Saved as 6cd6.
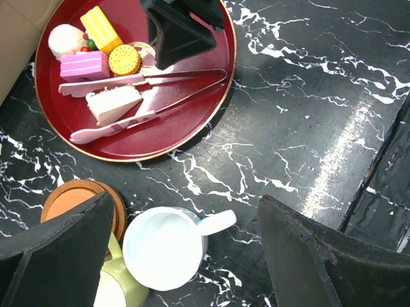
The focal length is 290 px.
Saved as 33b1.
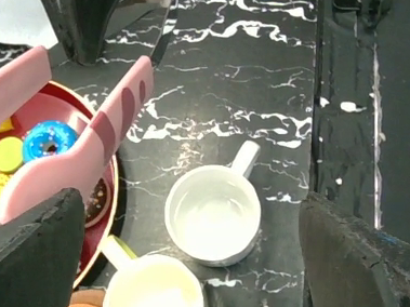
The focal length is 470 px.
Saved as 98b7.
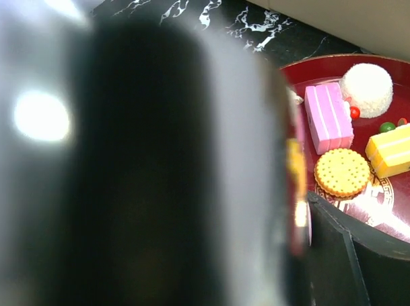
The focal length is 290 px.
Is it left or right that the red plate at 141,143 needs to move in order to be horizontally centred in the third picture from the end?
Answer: right
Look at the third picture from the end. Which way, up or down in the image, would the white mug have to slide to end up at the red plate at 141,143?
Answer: up
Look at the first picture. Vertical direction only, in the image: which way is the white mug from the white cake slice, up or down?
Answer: down
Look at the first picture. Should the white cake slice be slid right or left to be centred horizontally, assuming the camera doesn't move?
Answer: right
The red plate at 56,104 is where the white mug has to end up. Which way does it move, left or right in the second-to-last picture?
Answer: left
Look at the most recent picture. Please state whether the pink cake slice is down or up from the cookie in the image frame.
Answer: up
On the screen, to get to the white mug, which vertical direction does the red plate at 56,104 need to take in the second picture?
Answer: down
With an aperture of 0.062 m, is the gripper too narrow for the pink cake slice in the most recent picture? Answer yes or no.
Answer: no
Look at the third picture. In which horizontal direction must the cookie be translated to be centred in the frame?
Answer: left
